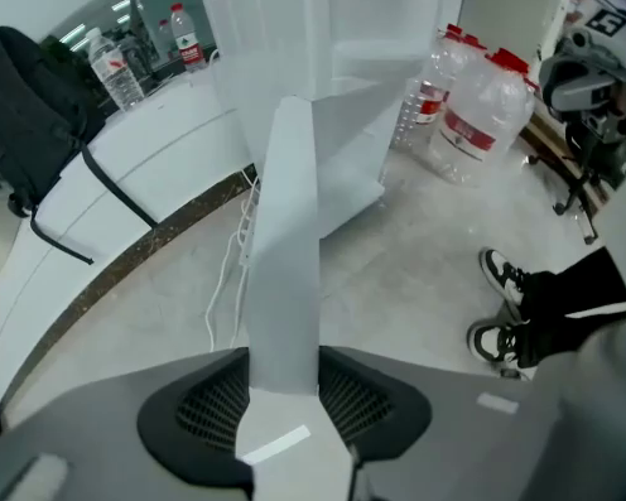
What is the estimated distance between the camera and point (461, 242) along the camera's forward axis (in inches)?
22.24

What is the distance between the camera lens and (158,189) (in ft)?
1.368

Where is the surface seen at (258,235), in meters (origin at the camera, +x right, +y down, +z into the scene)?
(-0.034, -0.010, 0.115)

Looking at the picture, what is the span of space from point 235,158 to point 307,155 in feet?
1.645

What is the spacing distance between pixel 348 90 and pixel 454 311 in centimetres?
58.2

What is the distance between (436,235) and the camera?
573 millimetres

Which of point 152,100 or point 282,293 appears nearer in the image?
point 282,293

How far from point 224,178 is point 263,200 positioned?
53.5 cm

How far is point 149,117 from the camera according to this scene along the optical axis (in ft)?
0.932

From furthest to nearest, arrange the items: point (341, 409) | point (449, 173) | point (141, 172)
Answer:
point (449, 173)
point (141, 172)
point (341, 409)

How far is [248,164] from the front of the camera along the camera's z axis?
576 mm

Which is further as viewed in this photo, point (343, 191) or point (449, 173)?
point (449, 173)

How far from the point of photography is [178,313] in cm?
45.4

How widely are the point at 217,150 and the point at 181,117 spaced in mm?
143

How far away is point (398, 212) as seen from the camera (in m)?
0.608

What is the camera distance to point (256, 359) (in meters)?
0.092

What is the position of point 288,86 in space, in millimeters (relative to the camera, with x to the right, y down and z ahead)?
(-24, -209, 198)
